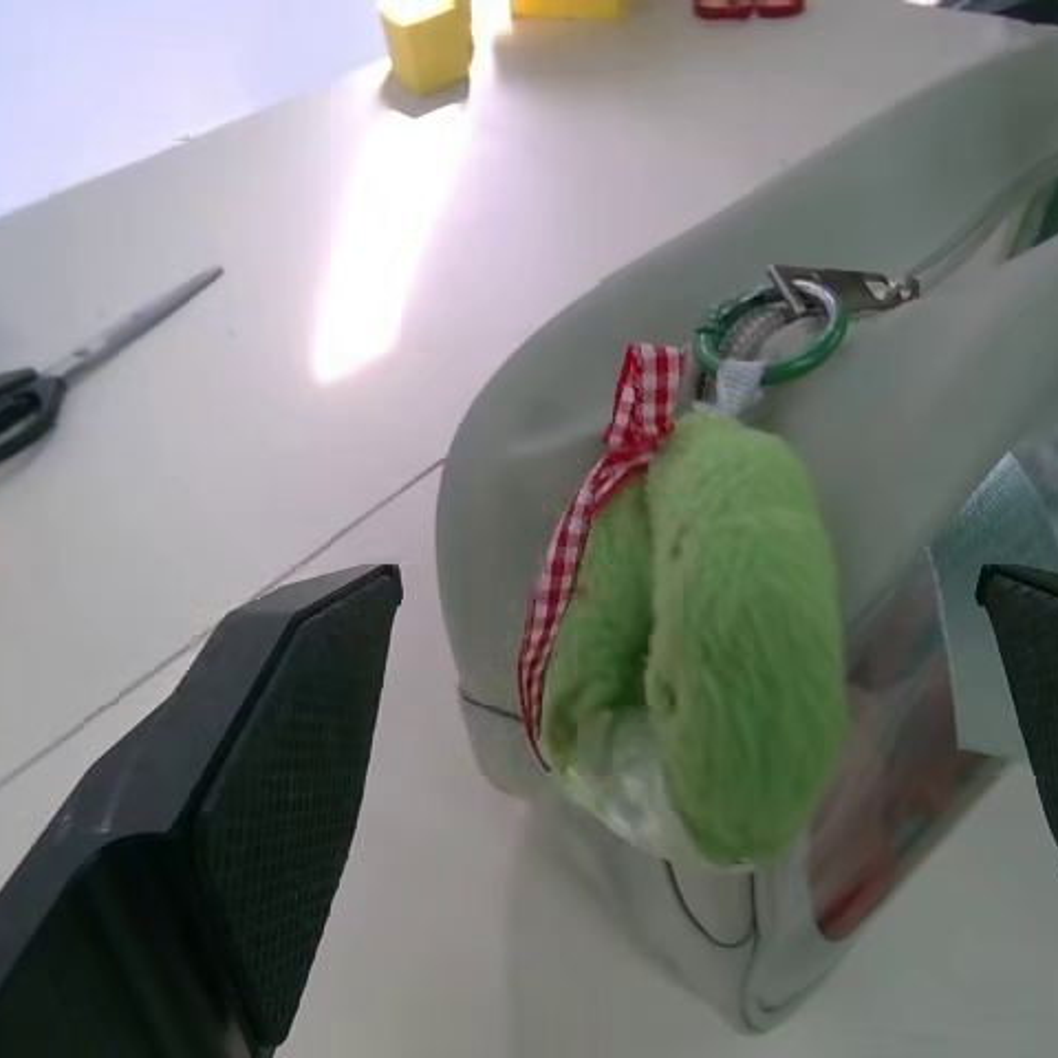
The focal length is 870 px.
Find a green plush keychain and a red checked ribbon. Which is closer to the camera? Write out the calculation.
Green plush keychain: pixel (697, 633), depth ≈ 8.8 cm
Red checked ribbon: pixel (649, 380), depth ≈ 11.6 cm
Comparison: 8.8 < 11.6
Answer: green plush keychain
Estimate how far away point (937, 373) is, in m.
0.120
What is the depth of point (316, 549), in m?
0.321
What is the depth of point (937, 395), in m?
0.119
